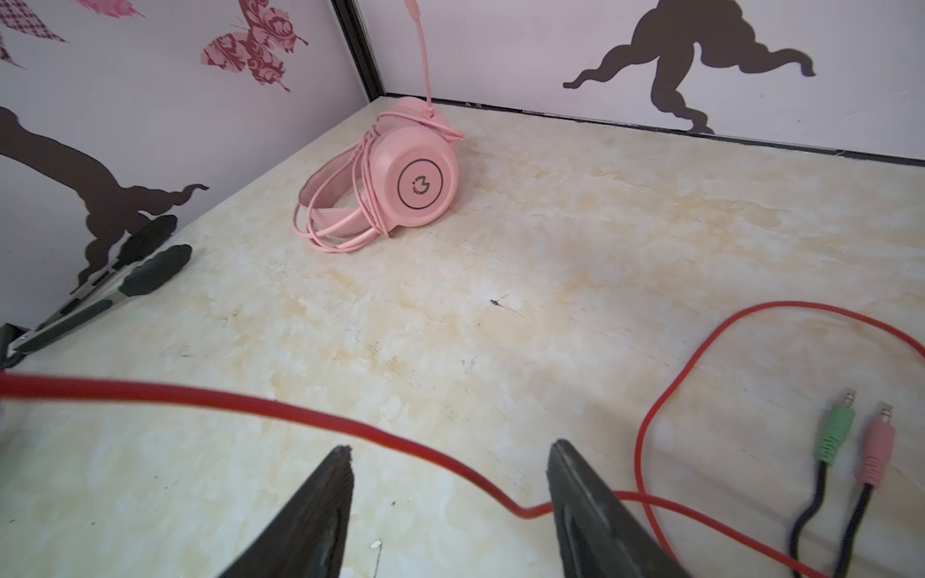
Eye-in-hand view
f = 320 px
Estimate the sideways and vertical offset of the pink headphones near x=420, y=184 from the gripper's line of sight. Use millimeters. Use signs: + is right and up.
[-26, +12]
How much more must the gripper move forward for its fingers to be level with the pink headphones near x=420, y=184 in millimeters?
285
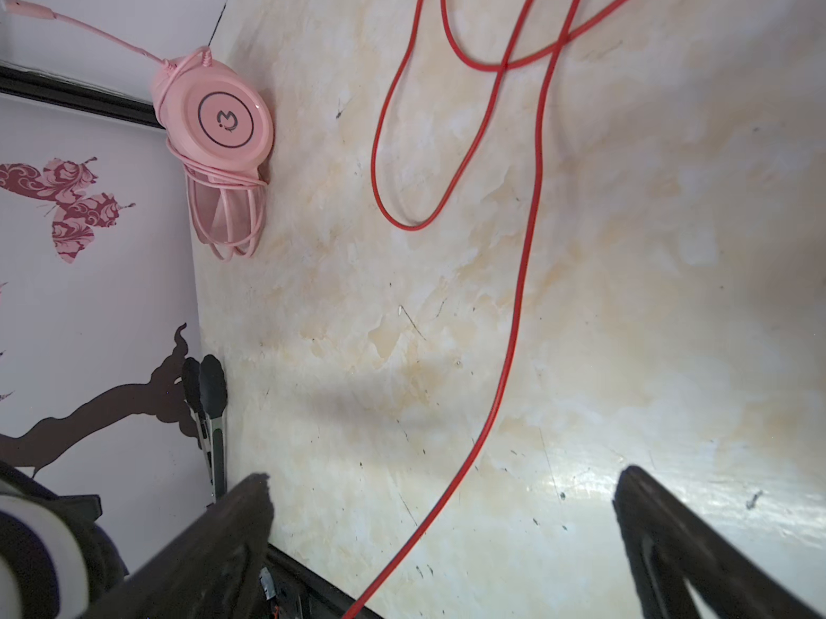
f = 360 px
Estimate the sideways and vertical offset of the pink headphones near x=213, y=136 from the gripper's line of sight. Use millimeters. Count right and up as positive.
[-232, +49]
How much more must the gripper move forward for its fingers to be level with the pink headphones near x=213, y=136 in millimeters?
334
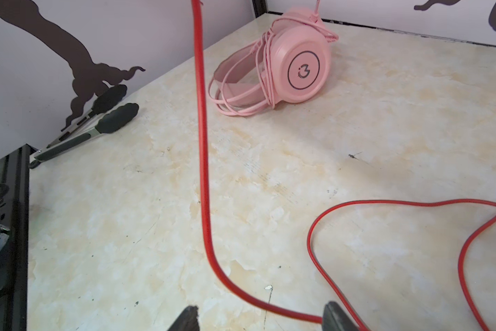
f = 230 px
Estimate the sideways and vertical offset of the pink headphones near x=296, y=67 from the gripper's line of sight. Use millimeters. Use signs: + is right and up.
[+58, +74]
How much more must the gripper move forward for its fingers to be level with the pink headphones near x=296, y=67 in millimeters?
312
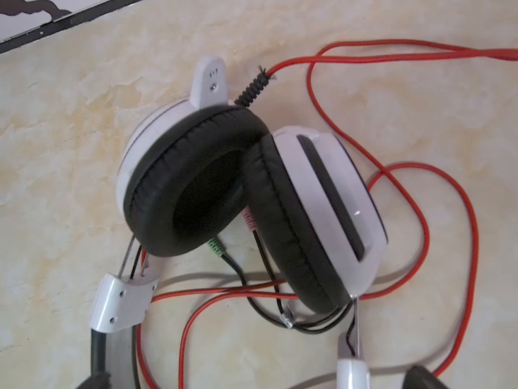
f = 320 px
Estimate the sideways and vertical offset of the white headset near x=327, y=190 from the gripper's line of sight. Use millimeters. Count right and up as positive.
[+34, +28]
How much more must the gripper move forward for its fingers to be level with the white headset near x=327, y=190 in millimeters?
69
